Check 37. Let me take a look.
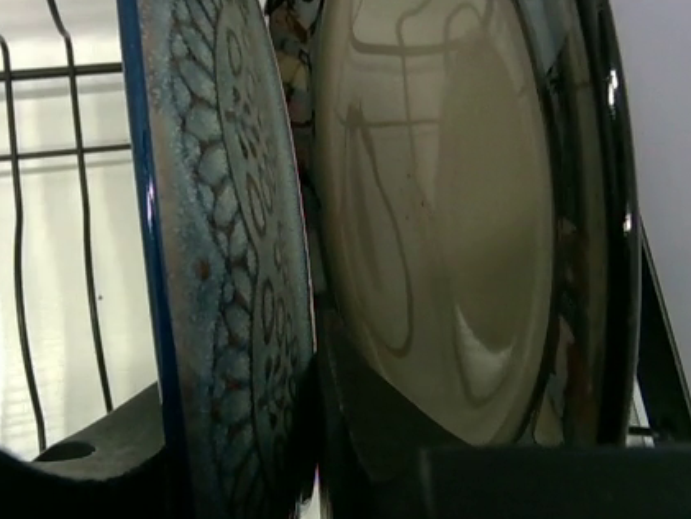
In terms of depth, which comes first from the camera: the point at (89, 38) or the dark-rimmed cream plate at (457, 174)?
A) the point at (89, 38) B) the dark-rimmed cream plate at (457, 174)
B)
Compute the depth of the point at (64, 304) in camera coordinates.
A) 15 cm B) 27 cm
B)
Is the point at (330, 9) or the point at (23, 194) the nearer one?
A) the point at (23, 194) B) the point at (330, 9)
B)
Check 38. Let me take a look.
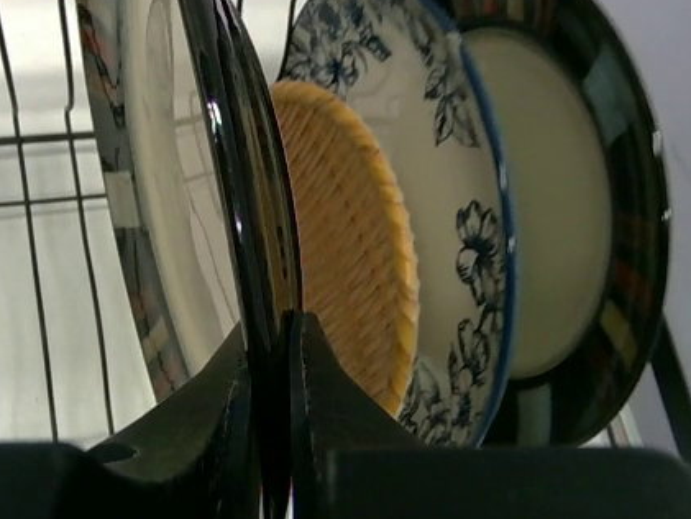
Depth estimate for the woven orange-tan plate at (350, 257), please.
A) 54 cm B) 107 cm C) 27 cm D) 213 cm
C)
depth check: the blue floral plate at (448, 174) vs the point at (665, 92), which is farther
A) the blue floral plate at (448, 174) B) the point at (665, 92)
B)
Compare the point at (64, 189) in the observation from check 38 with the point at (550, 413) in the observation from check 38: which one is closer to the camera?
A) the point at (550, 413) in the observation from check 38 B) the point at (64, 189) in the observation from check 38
A)
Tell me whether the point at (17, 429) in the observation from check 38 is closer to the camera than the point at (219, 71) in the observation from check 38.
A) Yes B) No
B)
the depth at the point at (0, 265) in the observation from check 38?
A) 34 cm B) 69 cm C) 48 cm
A)
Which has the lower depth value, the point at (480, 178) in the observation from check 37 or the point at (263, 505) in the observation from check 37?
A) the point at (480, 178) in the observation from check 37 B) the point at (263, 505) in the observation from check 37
B)
